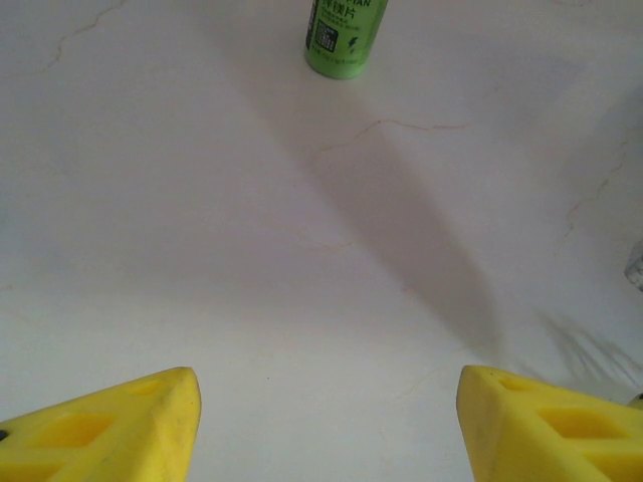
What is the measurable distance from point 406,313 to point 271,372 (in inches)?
3.24

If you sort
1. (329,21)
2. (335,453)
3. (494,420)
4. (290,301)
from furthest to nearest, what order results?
(329,21) → (290,301) → (335,453) → (494,420)

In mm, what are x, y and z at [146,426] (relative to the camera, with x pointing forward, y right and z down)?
(70, -31, 33)

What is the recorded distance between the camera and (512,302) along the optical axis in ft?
0.80

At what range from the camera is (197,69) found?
27.7 centimetres

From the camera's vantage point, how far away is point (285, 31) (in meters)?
0.31

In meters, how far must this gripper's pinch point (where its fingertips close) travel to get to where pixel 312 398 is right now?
0.11

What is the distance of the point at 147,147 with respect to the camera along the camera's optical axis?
0.24 meters

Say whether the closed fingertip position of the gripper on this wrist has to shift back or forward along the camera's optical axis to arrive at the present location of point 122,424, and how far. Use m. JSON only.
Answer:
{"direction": "back", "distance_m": 0.025}

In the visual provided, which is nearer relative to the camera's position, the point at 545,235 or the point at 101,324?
the point at 101,324

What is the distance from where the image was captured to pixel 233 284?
21.4 cm

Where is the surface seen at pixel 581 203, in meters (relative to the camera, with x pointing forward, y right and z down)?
(0.294, 0.194, -0.028)

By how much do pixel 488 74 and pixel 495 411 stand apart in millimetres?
337

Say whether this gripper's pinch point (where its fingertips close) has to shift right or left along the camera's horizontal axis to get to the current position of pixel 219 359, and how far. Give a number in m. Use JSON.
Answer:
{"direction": "left", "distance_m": 0.053}

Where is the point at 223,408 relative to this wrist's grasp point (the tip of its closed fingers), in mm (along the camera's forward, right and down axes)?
(93, -48, 45)

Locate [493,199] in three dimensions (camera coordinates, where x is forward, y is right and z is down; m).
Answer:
(0.278, 0.121, -0.029)

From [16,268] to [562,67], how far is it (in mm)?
451

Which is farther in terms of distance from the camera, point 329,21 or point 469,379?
point 329,21

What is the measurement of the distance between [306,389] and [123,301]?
0.10 meters

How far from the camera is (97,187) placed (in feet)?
0.73

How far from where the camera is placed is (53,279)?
0.20 metres

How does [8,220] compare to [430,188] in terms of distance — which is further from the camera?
[430,188]

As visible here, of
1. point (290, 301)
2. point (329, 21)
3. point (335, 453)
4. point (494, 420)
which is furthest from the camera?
point (329, 21)

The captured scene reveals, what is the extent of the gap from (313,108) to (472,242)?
0.14m

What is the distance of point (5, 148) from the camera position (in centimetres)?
22.3

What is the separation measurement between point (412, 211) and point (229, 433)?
0.551 ft

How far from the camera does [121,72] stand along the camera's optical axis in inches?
10.33
